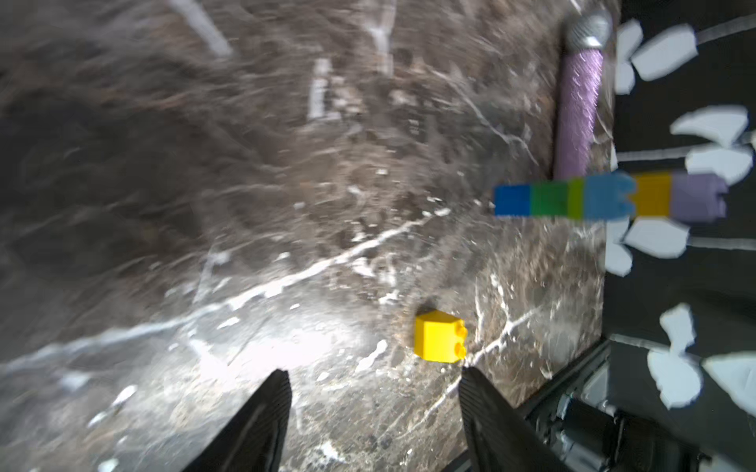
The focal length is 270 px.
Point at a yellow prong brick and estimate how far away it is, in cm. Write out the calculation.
Position in the image: (439, 328)
Opposite edges: (415, 335), (466, 337)
Apparent span = √((466 − 415)² + (337 − 335)²) = 51 px
True span ≈ 4.3 cm
Distance = focal length × true span / apparent span = 270 × 4.3 / 51 = 22.8 cm
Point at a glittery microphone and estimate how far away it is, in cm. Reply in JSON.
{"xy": [589, 33], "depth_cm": 36.0}
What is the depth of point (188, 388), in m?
0.14
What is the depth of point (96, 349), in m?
0.12
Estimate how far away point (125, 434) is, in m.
0.12
